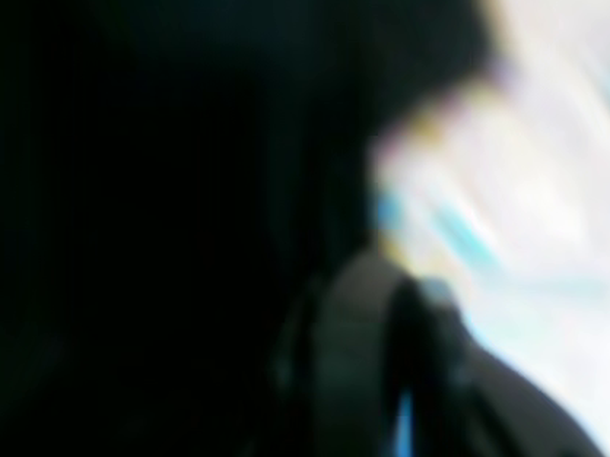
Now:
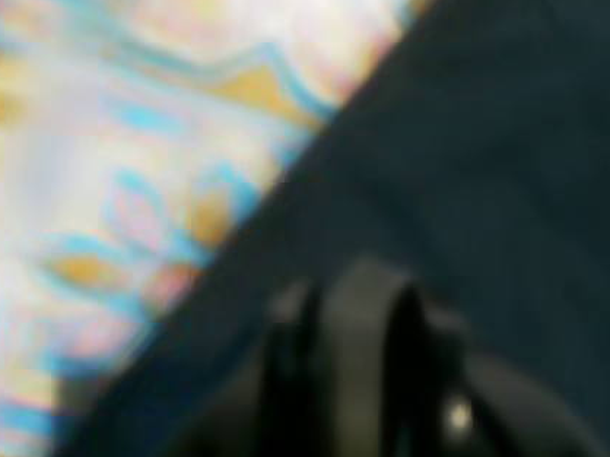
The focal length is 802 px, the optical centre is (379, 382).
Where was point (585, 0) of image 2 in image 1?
out of view
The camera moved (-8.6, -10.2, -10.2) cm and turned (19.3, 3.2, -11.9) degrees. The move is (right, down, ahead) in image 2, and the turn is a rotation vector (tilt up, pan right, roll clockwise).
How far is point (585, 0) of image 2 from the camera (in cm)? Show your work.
Same point in image 1: out of view, so can't triangulate
Depth by eye: about 20.2 cm
